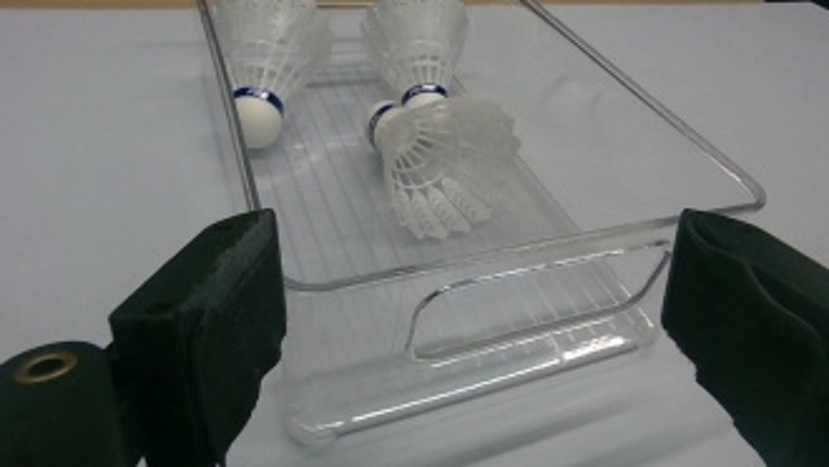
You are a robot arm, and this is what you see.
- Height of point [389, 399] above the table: 0.0 centimeters.
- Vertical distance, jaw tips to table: 8.9 centimeters.
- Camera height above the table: 16.7 centimeters.
